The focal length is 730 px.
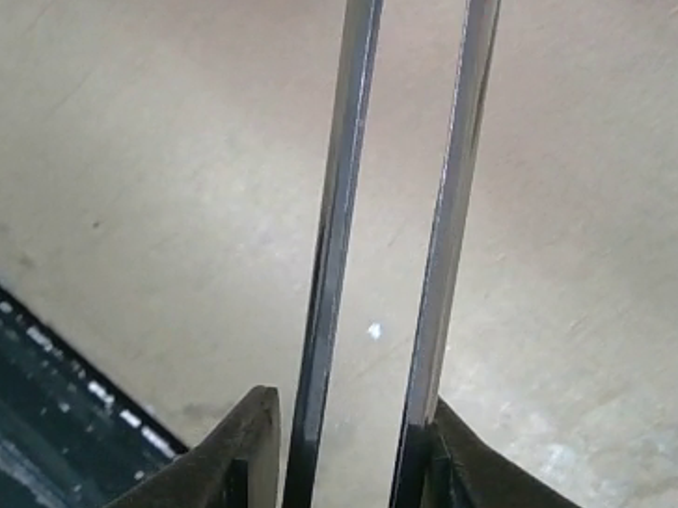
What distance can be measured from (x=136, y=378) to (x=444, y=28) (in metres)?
0.191

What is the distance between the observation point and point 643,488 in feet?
0.828

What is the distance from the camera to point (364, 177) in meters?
0.272

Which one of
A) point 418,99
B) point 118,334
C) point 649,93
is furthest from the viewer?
point 118,334

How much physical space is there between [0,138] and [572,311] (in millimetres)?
249

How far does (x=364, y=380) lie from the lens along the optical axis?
283mm

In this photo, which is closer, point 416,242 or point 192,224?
point 416,242

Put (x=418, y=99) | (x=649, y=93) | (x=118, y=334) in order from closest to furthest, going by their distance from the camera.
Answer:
(x=649, y=93) → (x=418, y=99) → (x=118, y=334)

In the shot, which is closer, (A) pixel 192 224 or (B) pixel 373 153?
(B) pixel 373 153

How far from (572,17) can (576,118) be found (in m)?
0.032

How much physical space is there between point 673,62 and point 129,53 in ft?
0.653

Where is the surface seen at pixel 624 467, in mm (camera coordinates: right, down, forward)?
(102, 77, 254)

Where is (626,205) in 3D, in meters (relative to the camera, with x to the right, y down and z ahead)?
(0.095, -0.016, 0.243)

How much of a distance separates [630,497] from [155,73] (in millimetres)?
241

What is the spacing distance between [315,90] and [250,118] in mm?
28

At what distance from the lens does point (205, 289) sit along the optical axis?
0.300 metres

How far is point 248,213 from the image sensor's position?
28.9 centimetres

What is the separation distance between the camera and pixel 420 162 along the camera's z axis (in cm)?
26.5

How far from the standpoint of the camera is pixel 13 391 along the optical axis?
1.104 ft

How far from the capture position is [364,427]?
286mm

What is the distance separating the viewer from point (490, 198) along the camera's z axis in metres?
0.258

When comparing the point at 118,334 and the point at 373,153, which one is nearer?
the point at 373,153

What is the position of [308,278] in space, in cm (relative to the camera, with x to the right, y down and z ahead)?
(-1.2, 1.0, 28.5)
